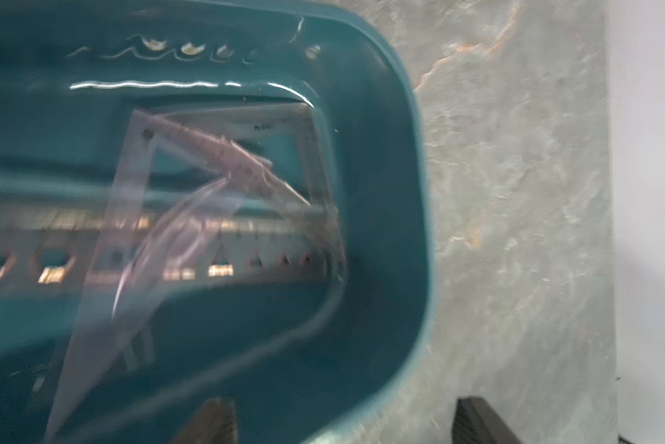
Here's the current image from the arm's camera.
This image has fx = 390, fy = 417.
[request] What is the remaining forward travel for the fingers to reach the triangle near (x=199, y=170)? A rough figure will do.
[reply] 11 cm.
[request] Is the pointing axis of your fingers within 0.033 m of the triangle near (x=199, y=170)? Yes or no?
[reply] No.
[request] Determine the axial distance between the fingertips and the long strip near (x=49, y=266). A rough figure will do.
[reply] 6 cm.
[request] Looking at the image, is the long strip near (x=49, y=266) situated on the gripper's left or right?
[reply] Left.
